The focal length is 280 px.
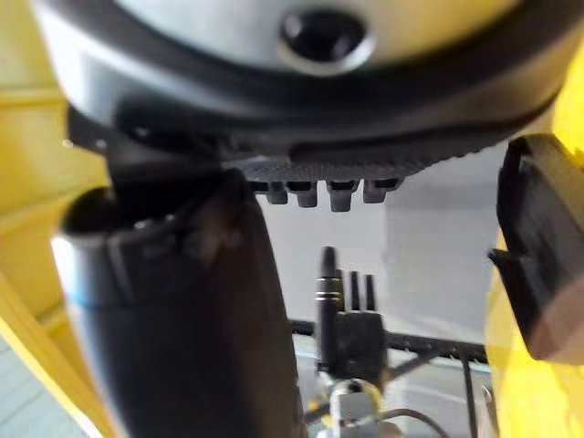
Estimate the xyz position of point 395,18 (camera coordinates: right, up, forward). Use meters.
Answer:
(0.015, 0.031, 0.042)

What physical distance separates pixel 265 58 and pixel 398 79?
24 mm

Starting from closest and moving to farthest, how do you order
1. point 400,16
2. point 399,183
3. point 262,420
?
point 400,16 → point 262,420 → point 399,183

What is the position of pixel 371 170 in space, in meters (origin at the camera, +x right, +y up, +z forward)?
(0.019, 0.014, 0.072)

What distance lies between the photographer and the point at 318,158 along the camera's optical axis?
6.2 centimetres

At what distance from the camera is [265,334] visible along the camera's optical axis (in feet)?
0.226

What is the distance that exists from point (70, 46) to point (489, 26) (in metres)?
0.068

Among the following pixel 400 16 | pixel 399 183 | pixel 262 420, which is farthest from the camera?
pixel 399 183

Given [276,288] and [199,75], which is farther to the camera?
[276,288]

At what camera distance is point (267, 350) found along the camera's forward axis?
7.0 centimetres

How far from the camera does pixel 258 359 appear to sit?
67 mm

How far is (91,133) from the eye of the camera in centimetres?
5.3

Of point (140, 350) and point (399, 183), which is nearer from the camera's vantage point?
point (140, 350)

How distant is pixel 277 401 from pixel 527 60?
0.094 metres

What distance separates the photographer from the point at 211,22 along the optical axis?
0.140 ft

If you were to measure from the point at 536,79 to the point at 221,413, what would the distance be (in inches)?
3.72

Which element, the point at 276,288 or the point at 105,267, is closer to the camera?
the point at 105,267

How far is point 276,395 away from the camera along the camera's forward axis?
74 millimetres

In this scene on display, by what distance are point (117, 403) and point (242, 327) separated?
2.8cm

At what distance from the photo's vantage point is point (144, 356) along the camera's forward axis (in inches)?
2.02

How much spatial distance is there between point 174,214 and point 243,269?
20 mm

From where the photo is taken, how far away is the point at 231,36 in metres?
0.044

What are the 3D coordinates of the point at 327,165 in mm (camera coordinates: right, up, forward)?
(7, 14, 67)
